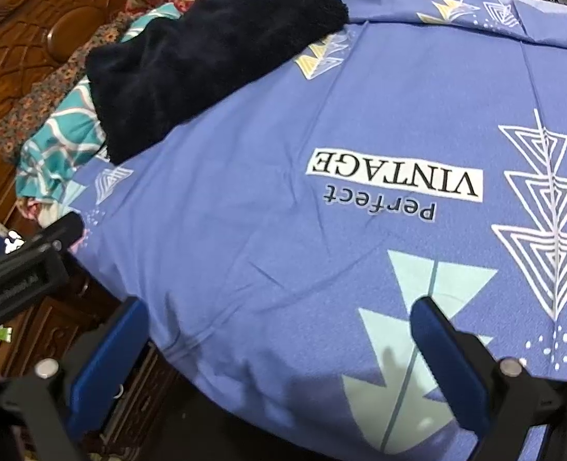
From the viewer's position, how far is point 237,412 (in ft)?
0.84

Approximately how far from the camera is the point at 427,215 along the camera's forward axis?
0.827ft

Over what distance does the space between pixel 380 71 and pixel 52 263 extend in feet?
1.34

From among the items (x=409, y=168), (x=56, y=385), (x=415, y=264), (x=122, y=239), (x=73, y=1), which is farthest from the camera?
(x=73, y=1)

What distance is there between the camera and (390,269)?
0.24m

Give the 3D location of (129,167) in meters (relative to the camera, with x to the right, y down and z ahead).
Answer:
(-0.258, -0.103, 0.486)

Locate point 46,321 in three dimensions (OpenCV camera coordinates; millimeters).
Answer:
(-462, 183, 484)

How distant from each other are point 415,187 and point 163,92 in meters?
0.41

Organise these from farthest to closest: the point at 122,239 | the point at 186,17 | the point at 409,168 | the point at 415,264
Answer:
the point at 186,17 → the point at 122,239 → the point at 409,168 → the point at 415,264

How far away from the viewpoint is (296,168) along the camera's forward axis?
1.073 ft

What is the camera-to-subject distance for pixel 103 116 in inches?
18.42

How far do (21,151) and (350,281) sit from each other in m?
0.82

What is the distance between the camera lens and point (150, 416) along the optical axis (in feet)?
2.63

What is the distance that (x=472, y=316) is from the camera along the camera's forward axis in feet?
0.65

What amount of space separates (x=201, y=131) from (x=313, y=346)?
1.161 ft

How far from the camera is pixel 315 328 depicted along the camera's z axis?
0.24 meters

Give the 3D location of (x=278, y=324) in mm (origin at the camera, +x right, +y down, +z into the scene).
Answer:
(-4, 75, 249)

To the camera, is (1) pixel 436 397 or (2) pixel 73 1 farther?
(2) pixel 73 1

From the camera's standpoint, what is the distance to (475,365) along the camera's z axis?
0.225 ft

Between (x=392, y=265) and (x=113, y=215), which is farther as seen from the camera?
(x=113, y=215)

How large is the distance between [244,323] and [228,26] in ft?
1.53

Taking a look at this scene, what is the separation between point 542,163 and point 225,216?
1.082 ft

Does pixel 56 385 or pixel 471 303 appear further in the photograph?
pixel 471 303
